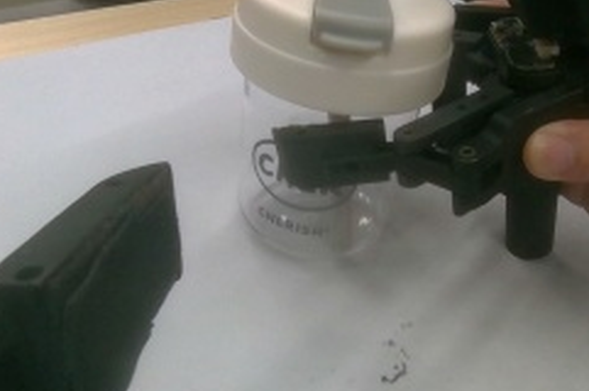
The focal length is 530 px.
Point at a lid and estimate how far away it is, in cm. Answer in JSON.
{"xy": [340, 23], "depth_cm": 16.2}
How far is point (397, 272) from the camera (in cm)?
24.2
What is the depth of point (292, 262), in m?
0.236
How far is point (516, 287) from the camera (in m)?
0.247
